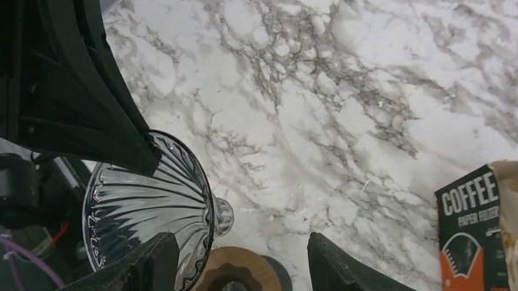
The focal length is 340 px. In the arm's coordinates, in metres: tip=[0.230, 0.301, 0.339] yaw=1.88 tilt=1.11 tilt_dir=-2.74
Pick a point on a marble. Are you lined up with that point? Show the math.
Marble: pixel (327, 105)
Spot straight below the gripper: (297, 265)
Offset right in the picture ≈ 0.054 m
Offset up in the picture ≈ 0.227 m
Picture right, in the arm's axes = (cos(yaw), sin(yaw)) = (cos(1.88), sin(1.88)) = (-0.304, 0.953)
Picture up, in the arm's axes = (-sin(yaw), cos(yaw)) = (-0.953, -0.304)
Move = offset right × picture right + offset up × picture up = 0.054 × (-0.304, 0.953) + 0.227 × (-0.953, -0.304) = (-0.233, -0.018) m
Goal = tip + move = (0.230, 0.301) + (-0.233, -0.018) = (-0.003, 0.283) m
Distance to move = √((-0.233)² + (-0.018)²) = 0.234 m
Lined up (within 0.02 m)? 0.234 ≥ 0.02, so no
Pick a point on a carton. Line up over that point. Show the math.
Carton: pixel (482, 207)
Spot straight below the gripper: (297, 265)
Offset right in the picture ≈ 0.194 m
Offset up in the picture ≈ 0.049 m
Picture right, in the arm's axes = (cos(yaw), sin(yaw)) = (cos(1.88), sin(1.88)) = (-0.304, 0.953)
Picture up, in the arm's axes = (-sin(yaw), cos(yaw)) = (-0.953, -0.304)
Move = offset right × picture right + offset up × picture up = 0.194 × (-0.304, 0.953) + 0.049 × (-0.953, -0.304) = (-0.106, 0.170) m
Goal = tip + move = (0.230, 0.301) + (-0.106, 0.170) = (0.124, 0.471) m
Distance to move = √((-0.106)² + 0.170²) = 0.200 m
Lined up already (within 0.02 m)? 0.200 ≥ 0.02, so no
